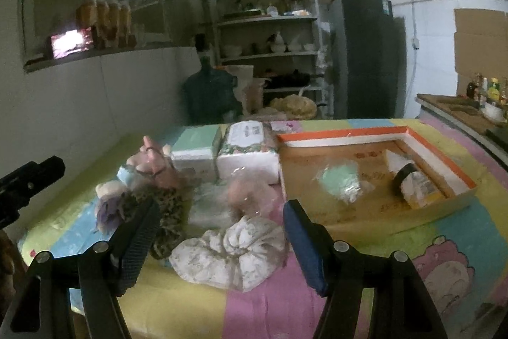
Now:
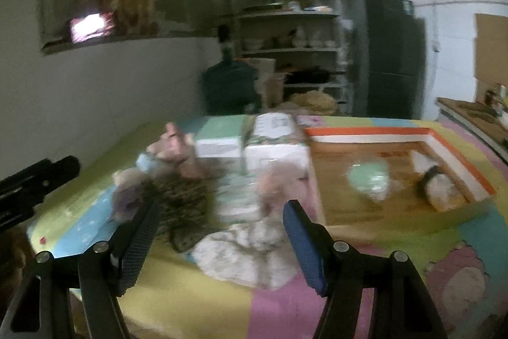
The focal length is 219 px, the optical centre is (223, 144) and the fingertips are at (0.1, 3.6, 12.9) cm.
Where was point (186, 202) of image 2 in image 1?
[164, 212]
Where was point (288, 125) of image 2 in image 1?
[260, 133]
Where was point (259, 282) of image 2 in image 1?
[231, 284]
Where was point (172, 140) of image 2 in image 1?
[149, 153]
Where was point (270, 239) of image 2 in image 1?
[241, 243]
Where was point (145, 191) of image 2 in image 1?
[125, 202]
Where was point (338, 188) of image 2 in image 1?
[310, 191]
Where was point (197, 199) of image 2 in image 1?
[173, 208]
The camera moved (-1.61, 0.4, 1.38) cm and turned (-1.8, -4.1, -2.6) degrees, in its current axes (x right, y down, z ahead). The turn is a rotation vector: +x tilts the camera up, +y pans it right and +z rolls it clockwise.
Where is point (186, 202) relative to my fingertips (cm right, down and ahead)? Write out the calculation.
Match in image 1: (164, 212)
Lens distortion: small
With the camera's turn undone = (164, 212) rotated by (1.8, 4.1, 2.6) degrees = (178, 201)
Disparity in x = 178 - 186 = -8 px, too small to triangulate
Depth by eye ≈ 25.3 cm
Right of the camera ≈ -4.4 cm
Down from the camera ≈ 7.0 cm
Offset = (right, down, depth) - fingertips = (-4.4, 7.0, 25.3) - (0.1, 3.6, 12.9) = (-4.5, 3.4, 12.4) cm
Between the fingers? no
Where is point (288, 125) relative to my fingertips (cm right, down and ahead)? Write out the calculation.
Match in image 1: (260, 133)
Lens distortion: too large to triangulate
Depth by eye ≈ 32.7 cm
Right of the camera ≈ 10.0 cm
Down from the camera ≈ -2.9 cm
Offset = (right, down, depth) - fingertips = (10.0, -2.9, 32.7) - (0.1, 3.6, 12.9) = (9.9, -6.5, 19.8) cm
Between the fingers? no
